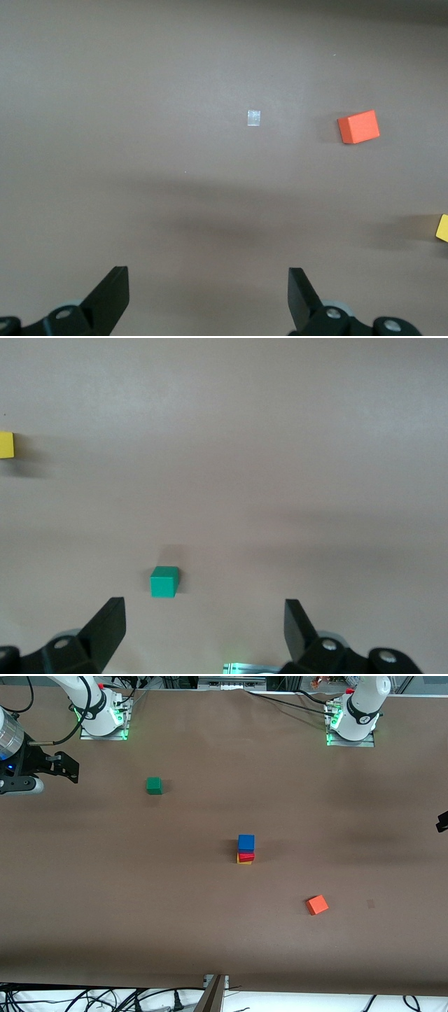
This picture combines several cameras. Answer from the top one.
Relative to my fingertips, how far to the side is the orange cube located at x=358, y=127? I need it in meters. A rough figure will do. Answer in a sentence. The lateral shift required before the jaws line up with the orange cube located at x=358, y=127 is 0.25 m right.
How far to go forward till I'm level with the orange cube located at x=358, y=127? I need it in meters. A rough figure will do. Answer in a sentence. The remaining forward travel before the fingers are even with the orange cube located at x=358, y=127 is 0.33 m.
How far above or below the gripper's pointing line is the orange cube located at x=358, y=127 in the wrist camera image? I need it in meters. A rough figure will do. Answer in a sentence. The TCP, moving up or down in the tool frame to center on the orange cube located at x=358, y=127, needs to go 0.11 m up.
